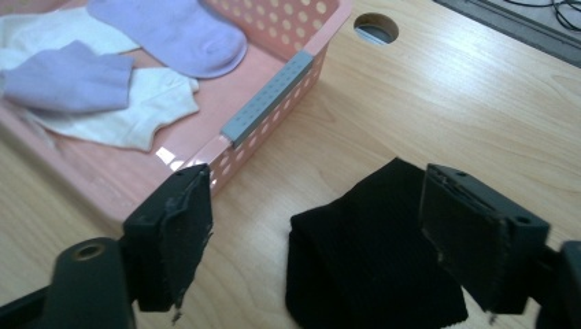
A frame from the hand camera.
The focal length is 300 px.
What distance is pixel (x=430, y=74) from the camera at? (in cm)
30.0
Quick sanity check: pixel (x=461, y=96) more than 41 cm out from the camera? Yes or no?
No
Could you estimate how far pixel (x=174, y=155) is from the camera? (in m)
0.244
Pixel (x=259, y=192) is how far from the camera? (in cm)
23.6
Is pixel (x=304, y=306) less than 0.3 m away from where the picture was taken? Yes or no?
Yes
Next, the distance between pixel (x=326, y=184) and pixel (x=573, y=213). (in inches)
8.1
